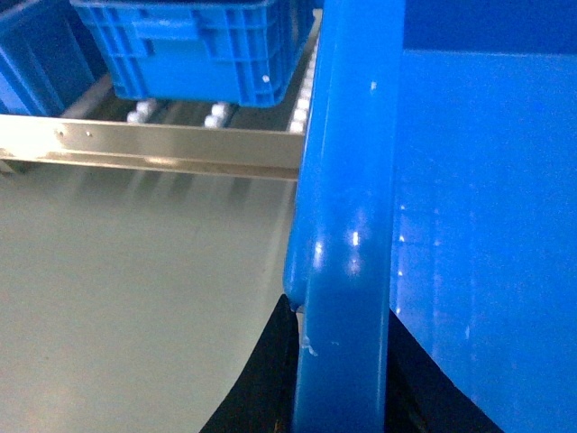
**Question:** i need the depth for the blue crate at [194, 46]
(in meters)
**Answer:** 0.567

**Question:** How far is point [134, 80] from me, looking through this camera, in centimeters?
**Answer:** 63.7

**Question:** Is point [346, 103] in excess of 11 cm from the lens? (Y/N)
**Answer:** N

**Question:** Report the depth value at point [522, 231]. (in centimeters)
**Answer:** 23.0

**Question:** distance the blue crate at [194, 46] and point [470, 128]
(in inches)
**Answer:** 18.8

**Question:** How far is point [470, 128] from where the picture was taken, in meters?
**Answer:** 0.243

